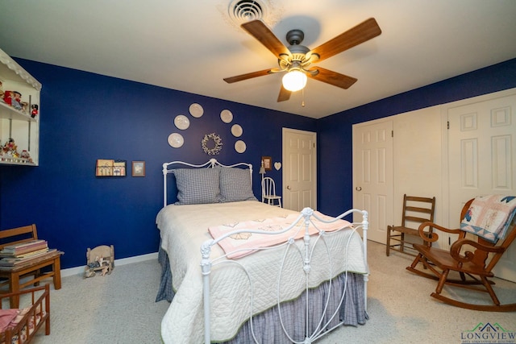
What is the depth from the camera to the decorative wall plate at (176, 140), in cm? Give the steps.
Edge pixels: (167, 140), (184, 140)
Physical size across the view: about 25.1 cm
Size in pixels = 184 - 167 = 17 px
Focal length: about 200 px
Depth = focal length * physical size / size in pixels = 200 * 25.1 / 17 = 295.3 cm
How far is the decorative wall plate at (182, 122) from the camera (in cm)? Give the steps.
Edge pixels: (173, 122), (190, 122)
Physical size across the view: about 24.2 cm
Size in pixels = 190 - 173 = 17 px
Depth = focal length * physical size / size in pixels = 200 * 24.2 / 17 = 284.7 cm
